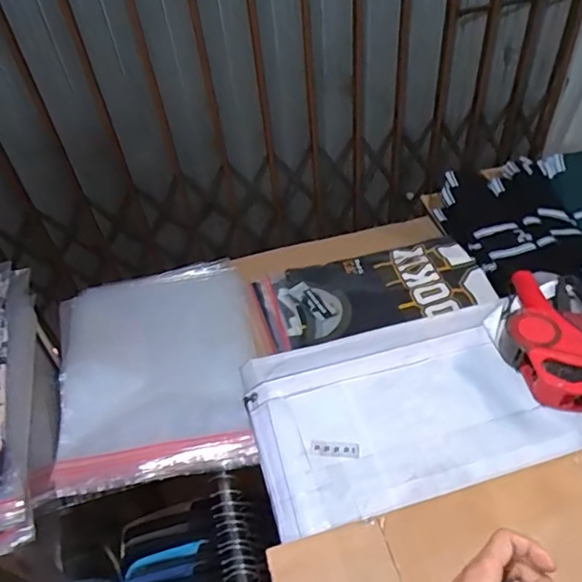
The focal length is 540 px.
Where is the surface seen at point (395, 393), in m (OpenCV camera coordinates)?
(0.140, 0.138, 0.726)

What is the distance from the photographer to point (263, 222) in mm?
2007

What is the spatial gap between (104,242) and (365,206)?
3.235 feet

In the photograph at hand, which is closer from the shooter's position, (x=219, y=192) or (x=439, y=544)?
(x=439, y=544)

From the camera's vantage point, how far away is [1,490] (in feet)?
1.79

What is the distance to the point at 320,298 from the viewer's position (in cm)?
96.2

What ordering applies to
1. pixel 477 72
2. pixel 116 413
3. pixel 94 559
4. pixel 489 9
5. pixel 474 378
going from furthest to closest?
pixel 477 72 → pixel 489 9 → pixel 94 559 → pixel 116 413 → pixel 474 378

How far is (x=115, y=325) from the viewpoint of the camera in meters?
0.95

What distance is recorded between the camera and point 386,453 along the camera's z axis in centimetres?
66.5

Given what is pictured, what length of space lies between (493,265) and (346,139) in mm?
1063

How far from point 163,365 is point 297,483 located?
1.199 feet

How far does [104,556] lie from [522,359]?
753 millimetres

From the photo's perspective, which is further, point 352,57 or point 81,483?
point 352,57

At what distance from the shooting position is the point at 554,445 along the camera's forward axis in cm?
65.4

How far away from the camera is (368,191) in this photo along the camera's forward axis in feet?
6.80

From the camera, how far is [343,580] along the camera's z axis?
568 millimetres

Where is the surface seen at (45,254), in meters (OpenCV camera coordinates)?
(-0.855, -0.127, 1.874)

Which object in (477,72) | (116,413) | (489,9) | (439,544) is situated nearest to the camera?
(439,544)

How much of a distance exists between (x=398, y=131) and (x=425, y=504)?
1594 millimetres

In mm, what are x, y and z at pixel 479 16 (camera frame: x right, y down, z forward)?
(599, -872, 1712)

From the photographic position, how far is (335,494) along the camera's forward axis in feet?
2.05

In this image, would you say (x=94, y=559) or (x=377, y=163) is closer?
(x=94, y=559)

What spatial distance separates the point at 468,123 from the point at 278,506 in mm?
1770
